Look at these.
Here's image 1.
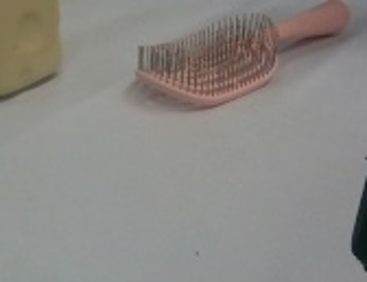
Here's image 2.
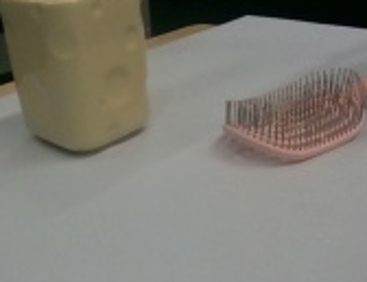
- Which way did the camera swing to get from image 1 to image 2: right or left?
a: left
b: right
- a
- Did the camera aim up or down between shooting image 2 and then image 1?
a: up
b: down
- b
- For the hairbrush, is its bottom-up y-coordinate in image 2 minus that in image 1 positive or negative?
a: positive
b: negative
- b
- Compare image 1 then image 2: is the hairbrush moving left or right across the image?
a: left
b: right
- b
